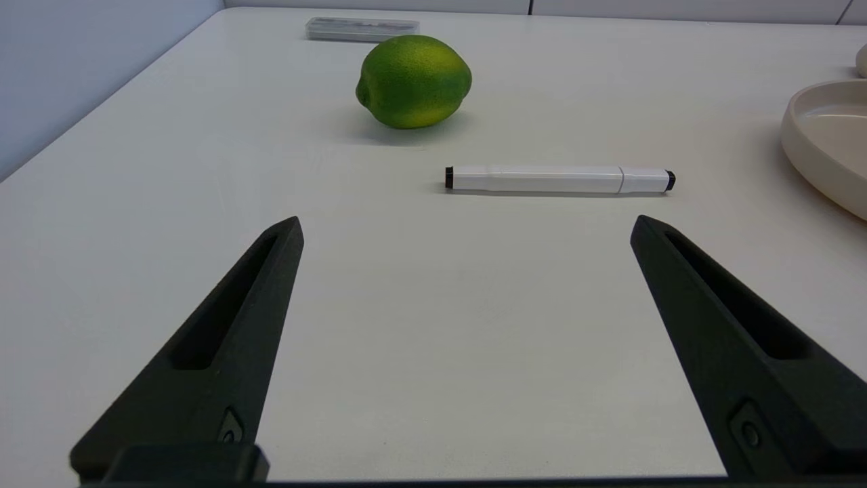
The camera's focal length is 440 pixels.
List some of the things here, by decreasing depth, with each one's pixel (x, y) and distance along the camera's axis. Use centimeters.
beige round object: [823, 132]; 34.7 cm
green lime: [407, 81]; 30.8 cm
white marker pen: [613, 179]; 28.8 cm

